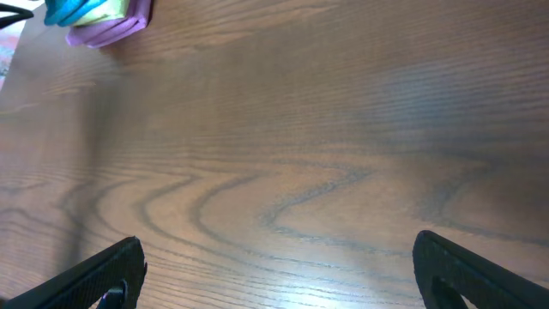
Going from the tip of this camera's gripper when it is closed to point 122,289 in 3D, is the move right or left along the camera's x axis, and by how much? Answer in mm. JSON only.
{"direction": "left", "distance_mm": 46}

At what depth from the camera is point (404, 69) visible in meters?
0.240

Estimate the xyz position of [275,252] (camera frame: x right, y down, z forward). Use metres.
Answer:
(0.003, 0.091, 0.255)

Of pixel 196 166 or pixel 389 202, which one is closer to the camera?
pixel 389 202

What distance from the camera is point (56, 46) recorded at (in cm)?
65.9

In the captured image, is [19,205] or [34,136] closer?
[19,205]

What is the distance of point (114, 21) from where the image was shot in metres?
0.459

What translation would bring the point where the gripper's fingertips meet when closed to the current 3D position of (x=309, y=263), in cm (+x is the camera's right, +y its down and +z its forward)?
(3.2, 5.9, 14.2)

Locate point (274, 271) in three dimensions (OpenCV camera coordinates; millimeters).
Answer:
(3, 107, 250)

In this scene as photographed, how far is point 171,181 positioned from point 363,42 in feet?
0.873

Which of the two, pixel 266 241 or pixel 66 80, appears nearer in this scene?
pixel 266 241

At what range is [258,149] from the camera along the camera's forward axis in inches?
11.54

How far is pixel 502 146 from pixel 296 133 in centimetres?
16.1

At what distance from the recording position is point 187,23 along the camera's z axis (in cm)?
41.7

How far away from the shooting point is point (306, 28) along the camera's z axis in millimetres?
304

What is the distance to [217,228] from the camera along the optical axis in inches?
11.52

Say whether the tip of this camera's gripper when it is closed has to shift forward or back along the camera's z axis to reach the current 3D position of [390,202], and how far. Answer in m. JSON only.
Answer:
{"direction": "forward", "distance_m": 0.124}

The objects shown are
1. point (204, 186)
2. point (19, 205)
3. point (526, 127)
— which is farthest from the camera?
point (19, 205)

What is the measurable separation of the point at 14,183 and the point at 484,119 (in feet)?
2.585

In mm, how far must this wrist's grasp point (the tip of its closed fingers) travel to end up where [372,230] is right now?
150

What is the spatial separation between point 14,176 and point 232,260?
592 millimetres

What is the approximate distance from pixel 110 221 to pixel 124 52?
0.957 ft

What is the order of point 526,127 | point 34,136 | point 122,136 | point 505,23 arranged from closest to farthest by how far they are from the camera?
point 526,127
point 505,23
point 122,136
point 34,136

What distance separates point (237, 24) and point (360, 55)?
0.586 feet

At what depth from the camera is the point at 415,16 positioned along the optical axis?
0.811 ft

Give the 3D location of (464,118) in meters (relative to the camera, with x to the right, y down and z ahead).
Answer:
(0.145, -0.026, 0.208)

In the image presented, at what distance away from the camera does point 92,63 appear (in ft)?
1.770
